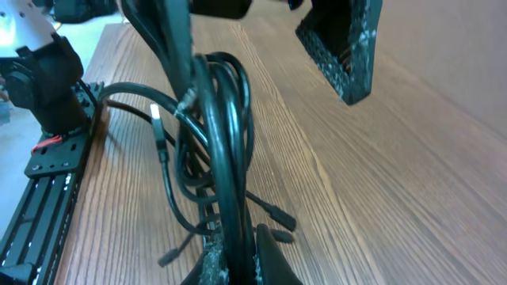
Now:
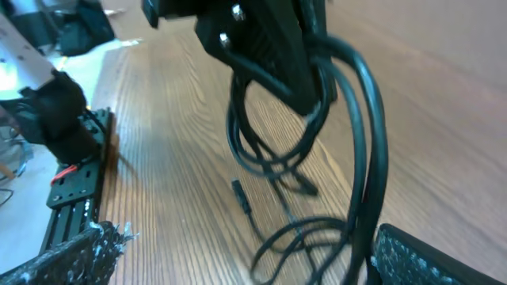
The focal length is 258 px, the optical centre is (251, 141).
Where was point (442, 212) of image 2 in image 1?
[420, 234]
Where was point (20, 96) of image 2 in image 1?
[16, 55]
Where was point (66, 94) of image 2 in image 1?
[64, 60]
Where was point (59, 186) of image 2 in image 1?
[41, 155]
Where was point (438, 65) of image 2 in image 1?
[433, 92]
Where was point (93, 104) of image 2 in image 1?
[86, 76]
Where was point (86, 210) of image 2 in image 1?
[67, 185]
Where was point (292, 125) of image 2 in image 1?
[287, 129]
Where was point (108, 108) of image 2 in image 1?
[102, 83]
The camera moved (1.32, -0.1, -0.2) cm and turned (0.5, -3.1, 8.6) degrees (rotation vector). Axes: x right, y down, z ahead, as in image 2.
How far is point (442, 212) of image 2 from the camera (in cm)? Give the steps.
Same point in image 1: (420, 234)
Lens distortion: small
Corrected for the turn = (420, 234) rotated by (-0.5, 3.1, -8.6) degrees = (454, 212)
Shift in x = 454 − 442 = 12 px
Pixels from centre = 454 − 251 = 203 px
Depth = (focal length × move right − pixels from centre × move ahead) ÷ shift = (258 × 1.32 − 203 × (-0.2)) ÷ 12 = (340.56 − (-40.6)) ÷ 12 = 381.16 ÷ 12 = 31.8 cm
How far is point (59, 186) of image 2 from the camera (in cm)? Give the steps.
Same point in image 1: (41, 155)
Lens distortion: small
Corrected for the turn = (41, 155) rotated by (-0.5, 3.1, -8.6) degrees = (67, 186)
Shift in x = 67 − 59 = 8 px, too small to triangulate
Estimated depth ≈ 40.2 cm
